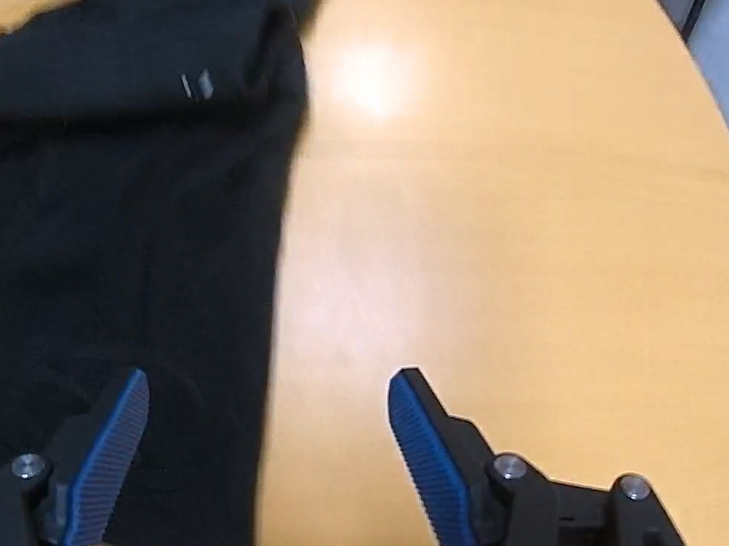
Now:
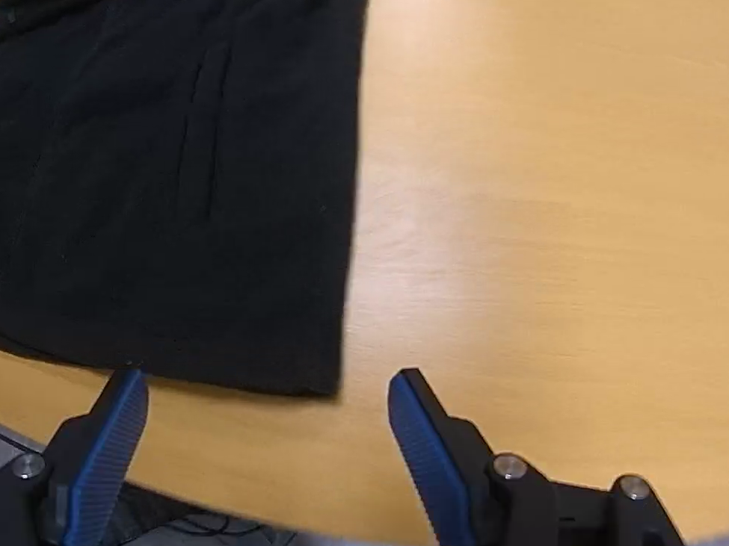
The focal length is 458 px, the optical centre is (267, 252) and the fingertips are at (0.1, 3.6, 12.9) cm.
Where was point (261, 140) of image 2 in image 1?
[185, 335]
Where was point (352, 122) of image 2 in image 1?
[269, 318]
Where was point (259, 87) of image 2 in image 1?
[182, 275]
